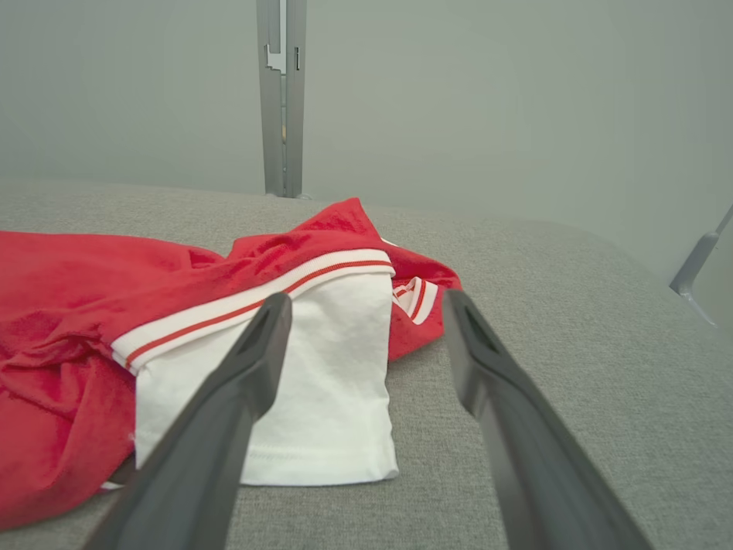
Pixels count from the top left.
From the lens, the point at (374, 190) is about 778 mm away.
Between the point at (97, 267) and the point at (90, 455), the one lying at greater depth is the point at (97, 267).
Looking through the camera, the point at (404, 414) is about 217 mm away.
